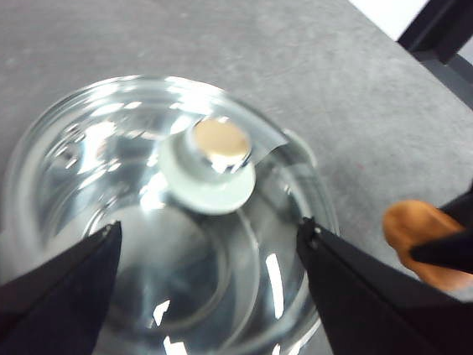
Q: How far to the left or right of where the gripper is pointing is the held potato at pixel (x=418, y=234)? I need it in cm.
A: right: 13.8
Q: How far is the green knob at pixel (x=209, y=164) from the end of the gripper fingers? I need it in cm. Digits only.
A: 10.0
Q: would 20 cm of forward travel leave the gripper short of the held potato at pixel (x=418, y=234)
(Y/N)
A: N.
